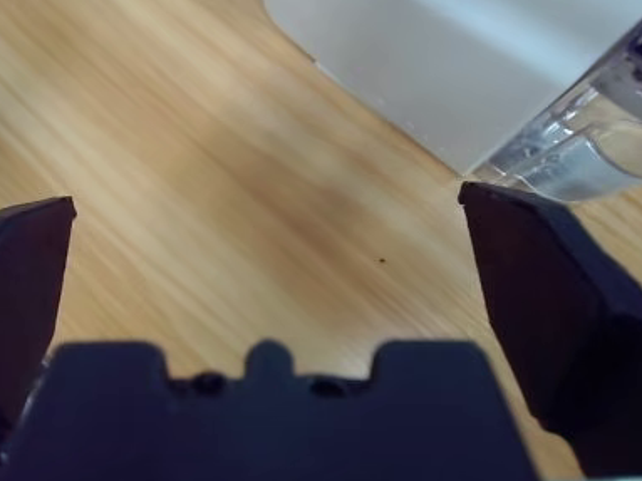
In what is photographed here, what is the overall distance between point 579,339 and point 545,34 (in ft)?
0.432

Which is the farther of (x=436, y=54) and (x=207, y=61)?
(x=207, y=61)

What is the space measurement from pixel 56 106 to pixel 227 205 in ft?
0.484

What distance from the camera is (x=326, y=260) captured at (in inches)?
12.81

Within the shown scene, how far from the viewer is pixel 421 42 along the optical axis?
0.226 m

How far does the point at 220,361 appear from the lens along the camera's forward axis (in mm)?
319

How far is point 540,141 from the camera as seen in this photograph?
0.249 m

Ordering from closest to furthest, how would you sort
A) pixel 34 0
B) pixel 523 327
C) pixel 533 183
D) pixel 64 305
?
1. pixel 523 327
2. pixel 533 183
3. pixel 64 305
4. pixel 34 0

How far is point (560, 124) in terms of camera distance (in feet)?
0.741

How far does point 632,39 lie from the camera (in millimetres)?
162

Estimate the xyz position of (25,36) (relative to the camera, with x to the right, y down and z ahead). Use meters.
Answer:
(-0.219, -0.152, 0.345)

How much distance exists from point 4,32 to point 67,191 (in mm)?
136

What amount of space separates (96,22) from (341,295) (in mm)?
264

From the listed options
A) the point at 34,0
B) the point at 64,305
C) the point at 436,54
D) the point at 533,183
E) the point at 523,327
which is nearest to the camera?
the point at 523,327

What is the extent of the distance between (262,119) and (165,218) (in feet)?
0.311

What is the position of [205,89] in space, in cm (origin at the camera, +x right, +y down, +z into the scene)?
(-8.1, -10.6, 33.9)

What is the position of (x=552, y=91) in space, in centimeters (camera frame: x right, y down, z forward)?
(8.5, -5.5, 19.2)

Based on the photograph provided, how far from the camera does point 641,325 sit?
2.97 inches

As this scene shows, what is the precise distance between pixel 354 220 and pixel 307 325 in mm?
75

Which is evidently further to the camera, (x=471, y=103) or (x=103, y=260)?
(x=103, y=260)

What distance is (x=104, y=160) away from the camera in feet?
1.097

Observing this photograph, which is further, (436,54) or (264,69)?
(264,69)

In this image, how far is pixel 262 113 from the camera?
1.103 ft
